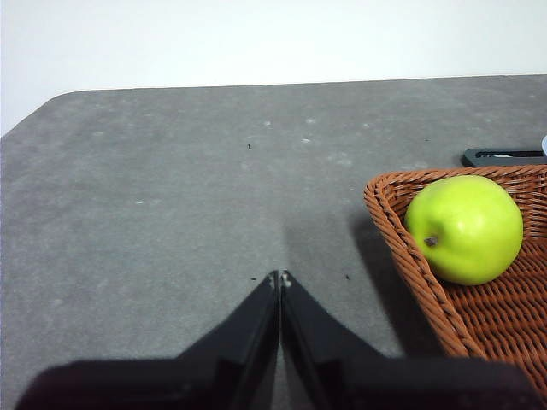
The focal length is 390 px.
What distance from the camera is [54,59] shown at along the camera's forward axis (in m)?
0.671

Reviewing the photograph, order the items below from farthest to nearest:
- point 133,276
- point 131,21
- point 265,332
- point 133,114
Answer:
point 131,21
point 133,114
point 133,276
point 265,332

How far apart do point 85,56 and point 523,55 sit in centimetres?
81.6

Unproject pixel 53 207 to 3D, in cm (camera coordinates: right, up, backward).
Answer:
(-22.4, -0.2, -38.7)

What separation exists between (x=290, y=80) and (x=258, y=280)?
533mm

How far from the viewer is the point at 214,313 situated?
0.894 feet

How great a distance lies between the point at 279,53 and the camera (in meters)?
0.710

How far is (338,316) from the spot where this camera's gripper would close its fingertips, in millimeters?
150

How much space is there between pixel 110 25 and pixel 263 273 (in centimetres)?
56.6

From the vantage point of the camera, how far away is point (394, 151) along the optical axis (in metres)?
0.492

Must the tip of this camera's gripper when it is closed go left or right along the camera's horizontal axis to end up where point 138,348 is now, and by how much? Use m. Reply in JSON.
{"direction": "left", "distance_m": 0.090}

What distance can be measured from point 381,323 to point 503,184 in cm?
15.7

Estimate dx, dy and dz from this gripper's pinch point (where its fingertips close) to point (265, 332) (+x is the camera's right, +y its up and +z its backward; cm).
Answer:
(-0.4, -0.5, 3.5)

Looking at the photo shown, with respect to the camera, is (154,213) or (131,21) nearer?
(154,213)

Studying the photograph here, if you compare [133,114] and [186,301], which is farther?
[133,114]

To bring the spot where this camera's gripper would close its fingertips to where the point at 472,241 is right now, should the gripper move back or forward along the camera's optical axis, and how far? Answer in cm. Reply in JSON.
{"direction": "forward", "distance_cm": 10.0}

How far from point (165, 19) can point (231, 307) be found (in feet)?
1.856

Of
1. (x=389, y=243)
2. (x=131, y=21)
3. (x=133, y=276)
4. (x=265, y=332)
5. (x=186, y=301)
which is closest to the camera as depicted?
(x=265, y=332)

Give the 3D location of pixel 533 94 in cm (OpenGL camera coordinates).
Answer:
(43.9, 19.3, -67.4)

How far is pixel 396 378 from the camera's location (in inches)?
2.10

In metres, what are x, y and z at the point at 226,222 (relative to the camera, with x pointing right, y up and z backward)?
(-0.050, -0.016, -0.363)

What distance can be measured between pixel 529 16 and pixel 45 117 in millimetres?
858

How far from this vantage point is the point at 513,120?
0.577 m

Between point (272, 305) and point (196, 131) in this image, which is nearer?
point (272, 305)

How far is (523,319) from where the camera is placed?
248mm

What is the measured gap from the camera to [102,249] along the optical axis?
0.332m

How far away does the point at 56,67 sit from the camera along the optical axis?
679 millimetres
